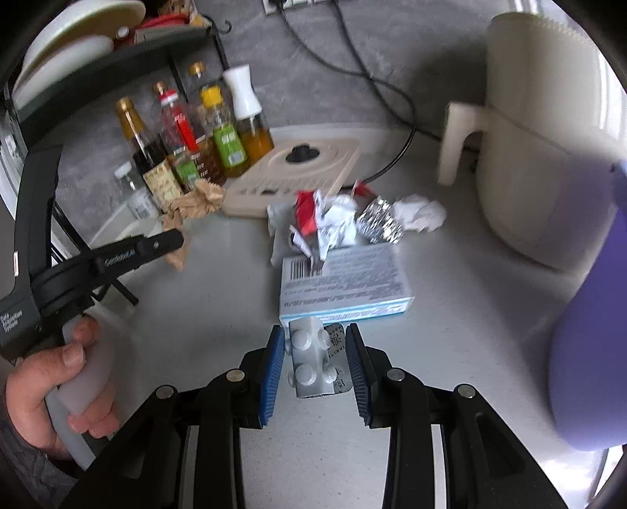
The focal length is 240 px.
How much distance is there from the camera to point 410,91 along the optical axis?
0.285 metres

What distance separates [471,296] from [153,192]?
487 mm

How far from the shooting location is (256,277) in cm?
25.0

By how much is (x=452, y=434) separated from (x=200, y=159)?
456 millimetres

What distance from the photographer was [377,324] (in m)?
0.189

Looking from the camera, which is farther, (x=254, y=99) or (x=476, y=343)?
(x=254, y=99)

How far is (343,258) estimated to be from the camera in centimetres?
21.2

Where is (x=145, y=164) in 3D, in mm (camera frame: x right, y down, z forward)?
(-289, -179, 312)

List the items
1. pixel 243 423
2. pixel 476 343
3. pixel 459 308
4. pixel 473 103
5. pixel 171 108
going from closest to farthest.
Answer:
pixel 243 423 < pixel 476 343 < pixel 459 308 < pixel 473 103 < pixel 171 108

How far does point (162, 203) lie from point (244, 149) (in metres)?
0.184

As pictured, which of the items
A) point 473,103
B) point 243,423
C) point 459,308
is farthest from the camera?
point 473,103

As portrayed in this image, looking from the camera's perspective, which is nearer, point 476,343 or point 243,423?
point 243,423

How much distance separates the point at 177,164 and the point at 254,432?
0.423 meters

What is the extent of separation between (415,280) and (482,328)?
7.7 cm

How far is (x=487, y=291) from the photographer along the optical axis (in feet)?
0.597

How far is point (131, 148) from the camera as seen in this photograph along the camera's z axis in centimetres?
29.2

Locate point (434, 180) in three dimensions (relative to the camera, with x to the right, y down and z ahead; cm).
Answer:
(17.8, -12.8, 30.5)

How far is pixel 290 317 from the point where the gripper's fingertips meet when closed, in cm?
6.2

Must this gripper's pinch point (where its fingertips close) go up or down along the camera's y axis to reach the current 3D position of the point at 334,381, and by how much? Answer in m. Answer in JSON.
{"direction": "down", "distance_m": 0.020}

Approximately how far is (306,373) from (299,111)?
0.450m

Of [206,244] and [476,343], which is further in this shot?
[206,244]

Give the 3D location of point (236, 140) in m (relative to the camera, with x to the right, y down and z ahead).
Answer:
(-0.141, -0.233, 0.379)

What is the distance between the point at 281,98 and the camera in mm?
376

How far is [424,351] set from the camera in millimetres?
166

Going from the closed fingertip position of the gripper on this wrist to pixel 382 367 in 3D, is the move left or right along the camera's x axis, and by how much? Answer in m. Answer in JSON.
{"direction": "right", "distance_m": 0.024}

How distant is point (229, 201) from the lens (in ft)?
1.036

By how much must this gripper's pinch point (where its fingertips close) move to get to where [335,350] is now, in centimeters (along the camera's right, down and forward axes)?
(1.0, 0.7, -0.8)
